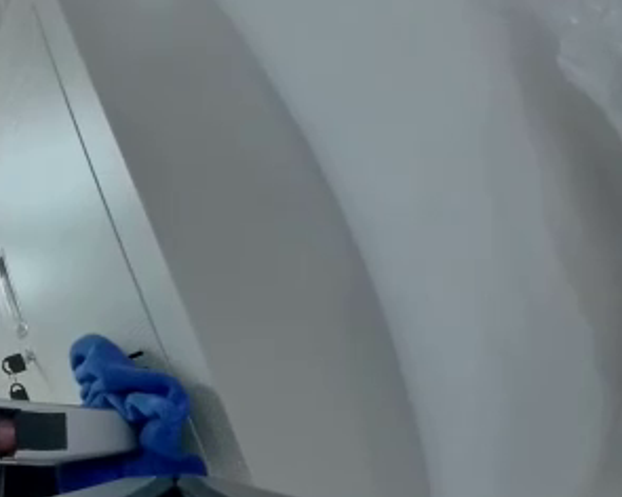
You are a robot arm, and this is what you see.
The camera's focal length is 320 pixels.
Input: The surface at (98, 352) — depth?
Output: 15 centimetres
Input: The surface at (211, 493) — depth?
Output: 8 centimetres
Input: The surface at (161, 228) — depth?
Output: 15 centimetres
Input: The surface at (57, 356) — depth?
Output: 21 centimetres
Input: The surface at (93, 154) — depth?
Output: 16 centimetres
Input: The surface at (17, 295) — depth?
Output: 23 centimetres
